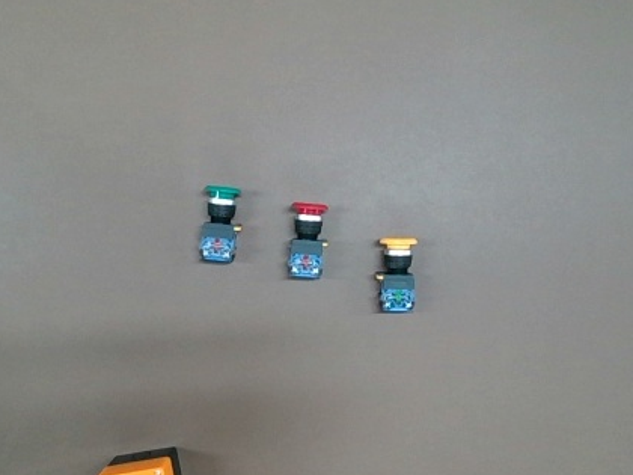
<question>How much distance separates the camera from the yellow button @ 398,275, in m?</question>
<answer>0.607 m</answer>
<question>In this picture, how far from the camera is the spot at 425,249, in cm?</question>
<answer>63.7 cm</answer>
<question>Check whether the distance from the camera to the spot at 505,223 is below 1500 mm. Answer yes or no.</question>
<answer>yes</answer>
